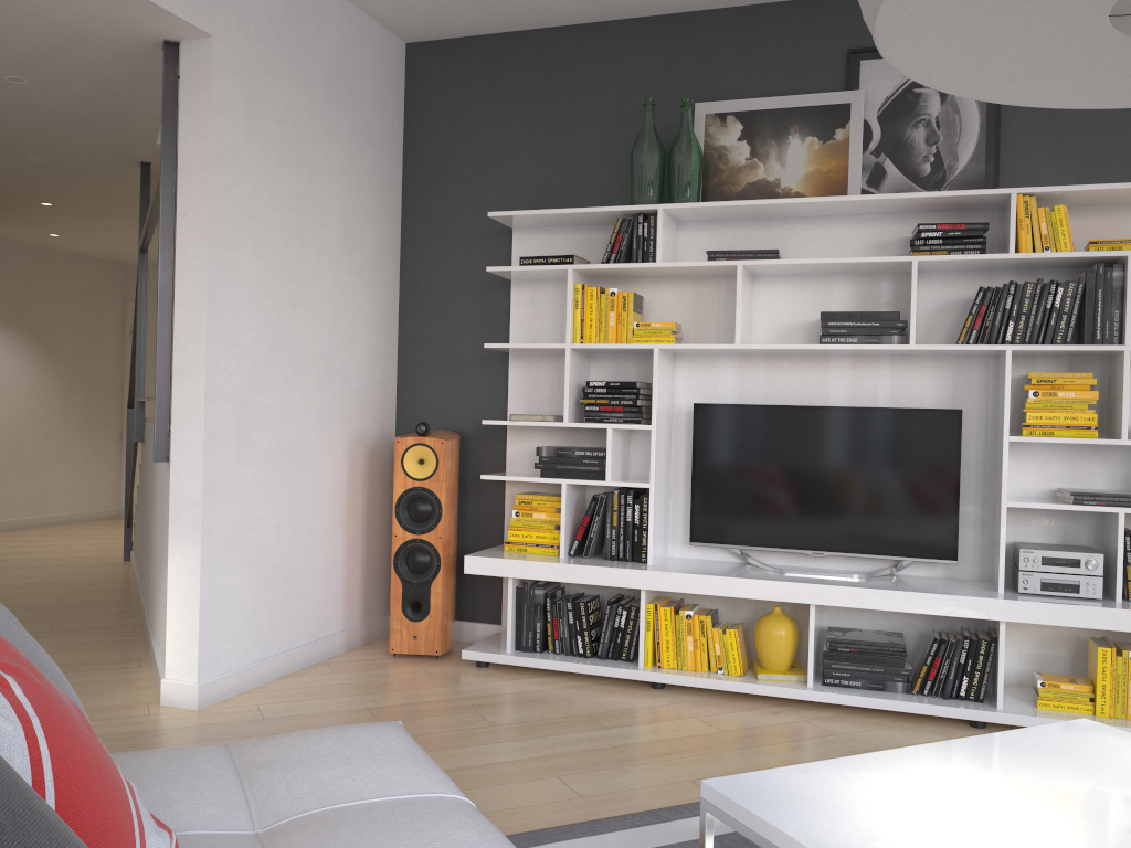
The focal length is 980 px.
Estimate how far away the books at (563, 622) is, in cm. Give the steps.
Opposite edges: (561, 596), (566, 655)
Physical span ≈ 26.6 cm
Span in pixels = √((566 - 561)² + (655 - 596)²) = 59 px
Distance from the camera = focal length × physical span / span in pixels = 980 × 26.6 / 59 = 441.8 cm
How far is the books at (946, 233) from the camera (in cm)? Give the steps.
Opposite edges: (914, 235), (986, 232)
Physical span ≈ 29.3 cm
Span in pixels = √((986 - 914)² + (235 - 232)²) = 72 px
Distance from the camera = focal length × physical span / span in pixels = 980 × 29.3 / 72 = 398.8 cm
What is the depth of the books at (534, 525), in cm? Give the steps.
Opposite edges: (510, 524), (560, 527)
Physical span ≈ 23.2 cm
Span in pixels = √((560 - 510)² + (527 - 524)²) = 50 px
Distance from the camera = focal length × physical span / span in pixels = 980 × 23.2 / 50 = 454.7 cm
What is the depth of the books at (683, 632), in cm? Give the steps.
Opposite edges: (686, 604), (683, 670)
Physical span ≈ 27.9 cm
Span in pixels = √((686 - 683)² + (670 - 604)²) = 66 px
Distance from the camera = focal length × physical span / span in pixels = 980 × 27.9 / 66 = 414.3 cm
